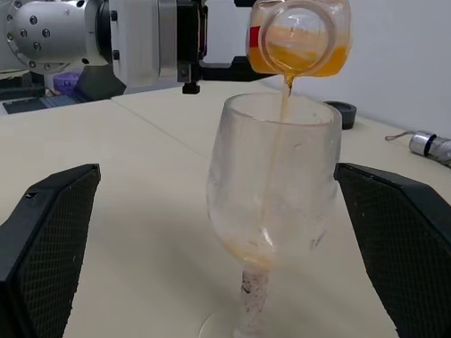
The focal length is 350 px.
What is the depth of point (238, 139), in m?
0.177
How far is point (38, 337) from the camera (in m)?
0.063
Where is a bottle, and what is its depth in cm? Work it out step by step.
Location: (298, 36)
Endpoints: (247, 38), (350, 38)
Size in the image = 350 - 247 = 103 px
Real size ≈ 5.7 cm
Distance = focal length * real size / size in the image = 350 * 5.7 / 103 = 19.4 cm
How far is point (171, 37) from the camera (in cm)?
20.2
